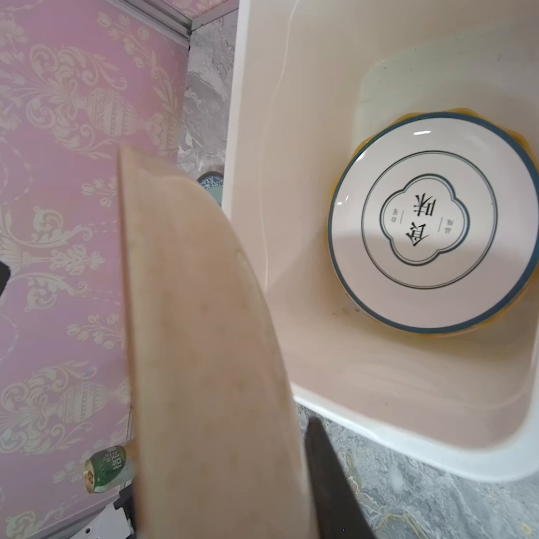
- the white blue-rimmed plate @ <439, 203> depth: 287mm.
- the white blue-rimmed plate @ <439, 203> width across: 181mm.
